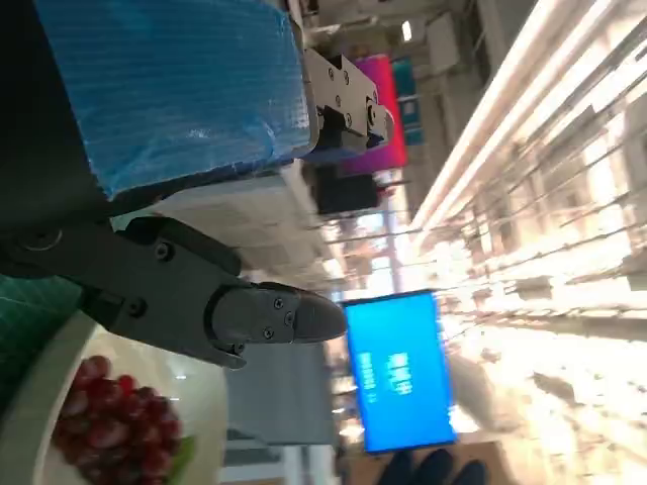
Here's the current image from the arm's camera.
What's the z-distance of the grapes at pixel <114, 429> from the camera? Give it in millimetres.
261 millimetres from the camera.
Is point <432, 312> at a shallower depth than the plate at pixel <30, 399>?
No.
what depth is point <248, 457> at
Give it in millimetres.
About 1288 millimetres.
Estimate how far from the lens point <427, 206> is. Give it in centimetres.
About 541.8 centimetres.
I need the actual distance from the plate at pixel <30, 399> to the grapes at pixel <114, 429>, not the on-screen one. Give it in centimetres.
I'd say 5.8 centimetres.
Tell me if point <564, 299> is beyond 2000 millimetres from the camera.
Yes.
